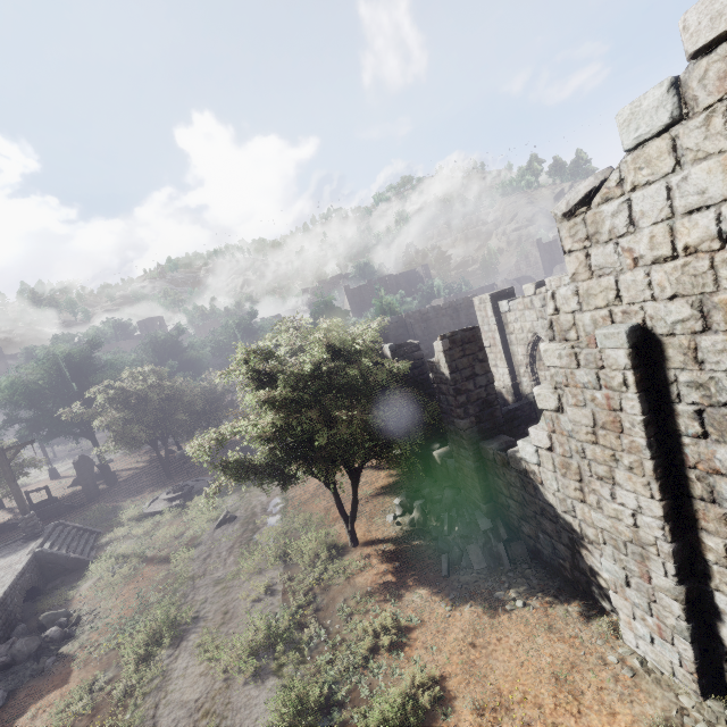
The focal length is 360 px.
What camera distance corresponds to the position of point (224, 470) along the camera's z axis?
11.1 m

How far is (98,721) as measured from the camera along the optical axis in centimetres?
847

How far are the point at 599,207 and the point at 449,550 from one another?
9422 millimetres

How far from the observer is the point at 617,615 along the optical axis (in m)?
7.26

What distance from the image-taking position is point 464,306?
26.7 meters

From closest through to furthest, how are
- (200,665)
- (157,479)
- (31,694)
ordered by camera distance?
(200,665) < (31,694) < (157,479)

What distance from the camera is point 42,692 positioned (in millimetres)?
10086

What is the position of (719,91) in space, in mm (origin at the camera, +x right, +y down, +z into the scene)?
(3498, -2672, 3570)

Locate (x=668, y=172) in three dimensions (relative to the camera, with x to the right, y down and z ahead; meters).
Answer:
(3.50, -2.20, 4.17)

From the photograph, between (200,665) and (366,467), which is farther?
(366,467)

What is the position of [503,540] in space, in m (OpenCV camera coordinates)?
(3.86, 4.86, 10.00)

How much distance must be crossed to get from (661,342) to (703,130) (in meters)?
2.44

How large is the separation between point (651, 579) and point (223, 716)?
344 inches

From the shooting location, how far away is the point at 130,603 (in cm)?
1316

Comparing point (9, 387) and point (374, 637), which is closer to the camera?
point (374, 637)

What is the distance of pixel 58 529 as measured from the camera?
61.9ft

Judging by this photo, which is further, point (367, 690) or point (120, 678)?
point (120, 678)

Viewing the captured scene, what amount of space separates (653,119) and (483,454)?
8265 millimetres

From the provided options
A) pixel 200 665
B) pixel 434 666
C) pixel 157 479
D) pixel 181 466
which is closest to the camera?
pixel 434 666

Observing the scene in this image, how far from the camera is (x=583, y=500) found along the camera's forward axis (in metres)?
7.15

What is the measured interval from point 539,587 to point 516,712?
2.94 m

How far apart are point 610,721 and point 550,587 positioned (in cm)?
287

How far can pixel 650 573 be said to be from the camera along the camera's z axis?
18.9ft
